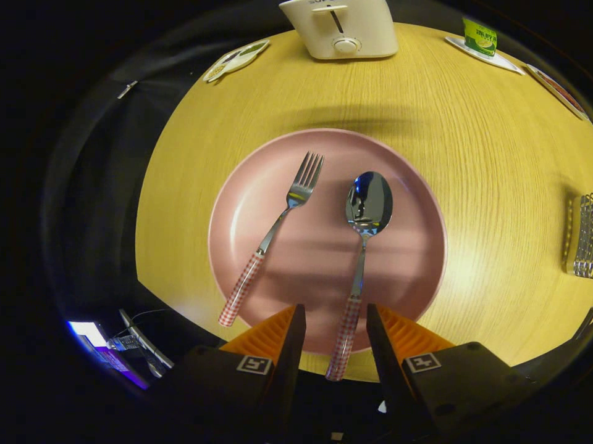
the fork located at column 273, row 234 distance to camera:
178 mm
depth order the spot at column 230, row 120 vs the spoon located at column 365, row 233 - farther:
The spot at column 230, row 120
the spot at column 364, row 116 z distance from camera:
167 mm
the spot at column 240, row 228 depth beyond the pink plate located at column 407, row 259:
70 mm
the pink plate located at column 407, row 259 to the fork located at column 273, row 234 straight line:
113 mm
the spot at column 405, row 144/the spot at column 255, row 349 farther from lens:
The spot at column 405, row 144
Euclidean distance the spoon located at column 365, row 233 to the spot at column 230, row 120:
260 mm
